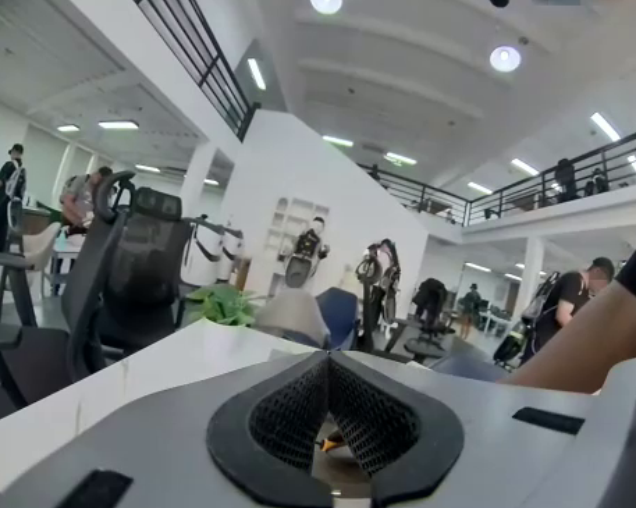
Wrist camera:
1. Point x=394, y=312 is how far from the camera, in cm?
288.6 cm
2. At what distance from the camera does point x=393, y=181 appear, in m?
5.457 m
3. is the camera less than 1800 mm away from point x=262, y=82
nope
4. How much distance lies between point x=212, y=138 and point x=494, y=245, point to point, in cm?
624.2 cm
